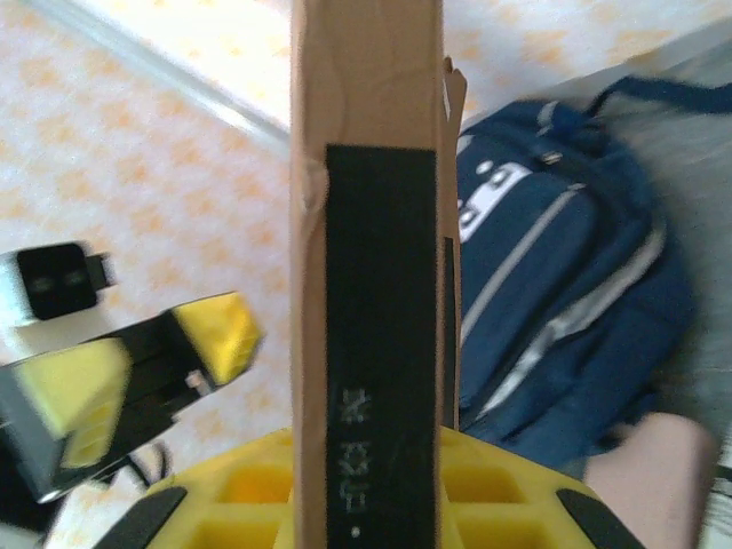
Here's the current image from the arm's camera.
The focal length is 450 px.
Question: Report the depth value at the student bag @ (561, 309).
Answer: The range from the camera to the student bag @ (561, 309) is 13.8 in.

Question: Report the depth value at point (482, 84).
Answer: The range from the camera to point (482, 84) is 23.1 in.

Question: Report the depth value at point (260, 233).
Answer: The range from the camera to point (260, 233) is 34.1 in.

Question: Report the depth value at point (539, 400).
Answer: The range from the camera to point (539, 400) is 13.2 in.

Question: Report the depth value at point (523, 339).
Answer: The range from the camera to point (523, 339) is 14.7 in.

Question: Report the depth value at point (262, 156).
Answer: The range from the camera to point (262, 156) is 34.6 in.

